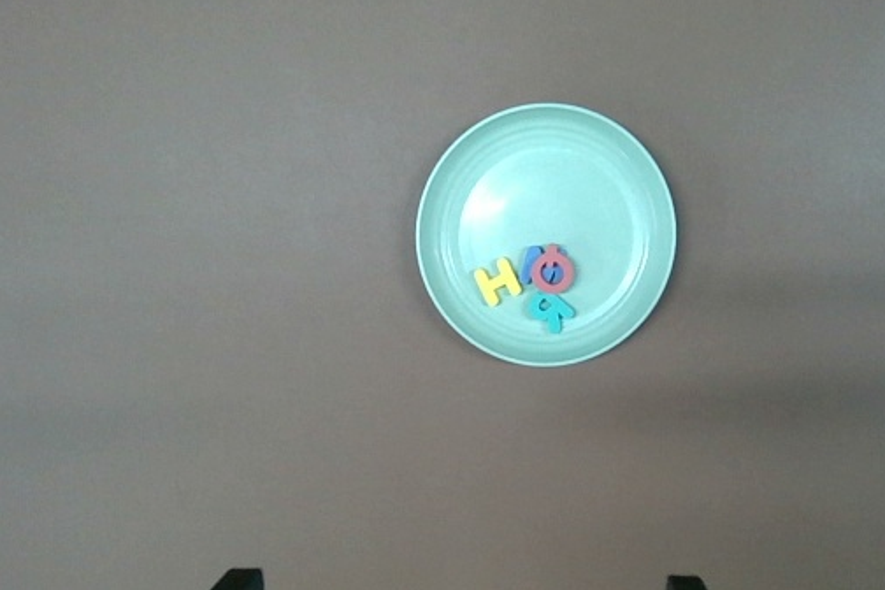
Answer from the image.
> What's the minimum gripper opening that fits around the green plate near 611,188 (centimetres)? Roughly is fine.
20 centimetres
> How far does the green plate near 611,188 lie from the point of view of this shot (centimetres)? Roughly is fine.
53 centimetres
